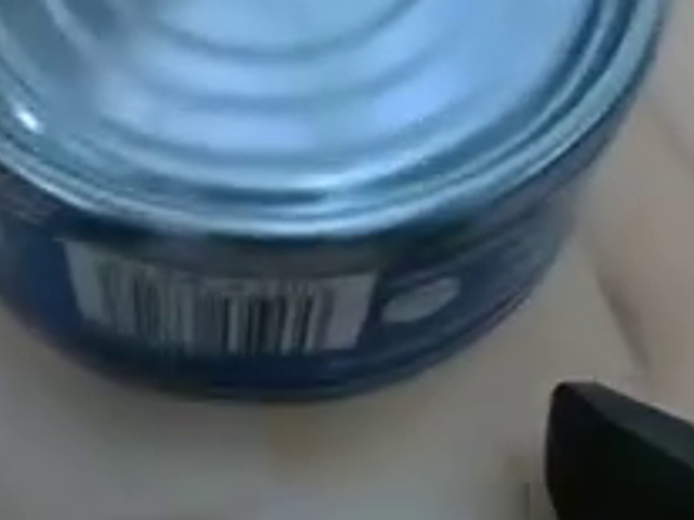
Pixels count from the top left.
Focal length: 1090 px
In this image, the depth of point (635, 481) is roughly ten centimetres.
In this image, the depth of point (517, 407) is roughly twelve centimetres.
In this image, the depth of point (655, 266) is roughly thirteen centimetres.
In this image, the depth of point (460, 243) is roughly ten centimetres.
